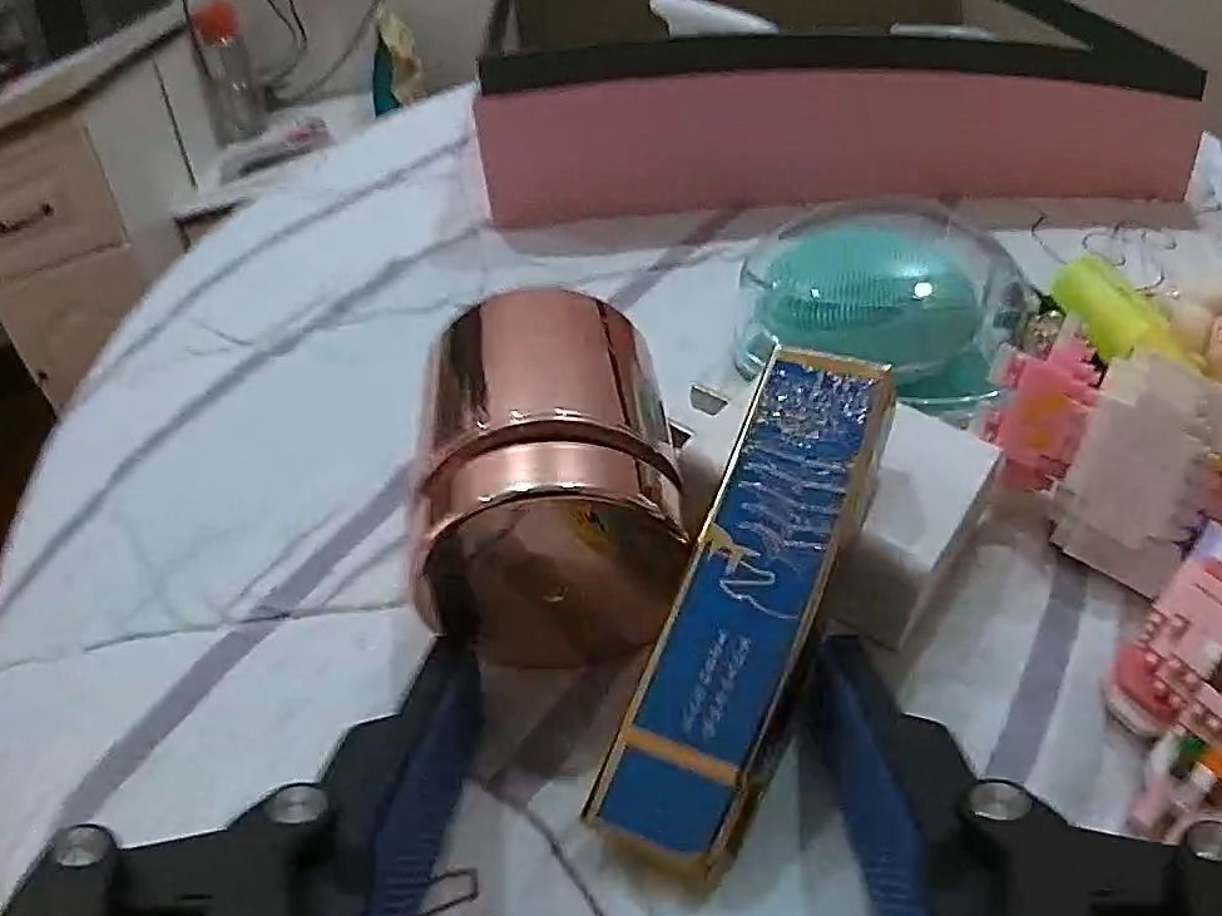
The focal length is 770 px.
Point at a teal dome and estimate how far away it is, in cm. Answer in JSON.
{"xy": [876, 295], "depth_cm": 16.0}
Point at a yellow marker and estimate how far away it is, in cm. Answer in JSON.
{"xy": [1121, 307], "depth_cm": 15.1}
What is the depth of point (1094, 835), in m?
0.07
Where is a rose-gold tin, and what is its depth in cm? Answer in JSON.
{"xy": [539, 470], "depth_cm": 10.6}
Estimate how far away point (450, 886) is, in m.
0.10
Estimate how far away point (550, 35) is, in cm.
38.3
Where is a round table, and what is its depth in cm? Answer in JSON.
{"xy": [207, 432], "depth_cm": 17.0}
